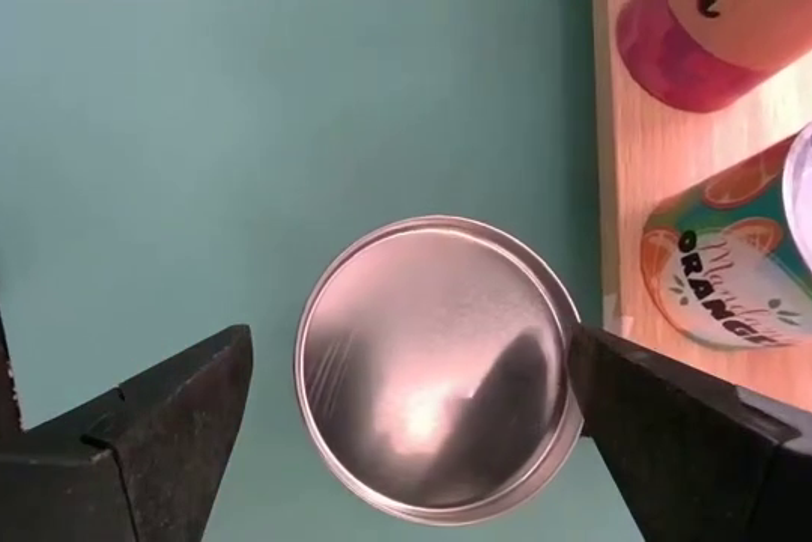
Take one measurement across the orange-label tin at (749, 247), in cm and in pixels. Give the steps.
True size ≈ 6.0 cm
Endpoints: (749, 158), (749, 347)
Size in pixels = 347 − 158 = 189 px
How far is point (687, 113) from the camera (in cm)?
19.6
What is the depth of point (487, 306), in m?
0.117
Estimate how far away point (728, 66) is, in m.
0.172
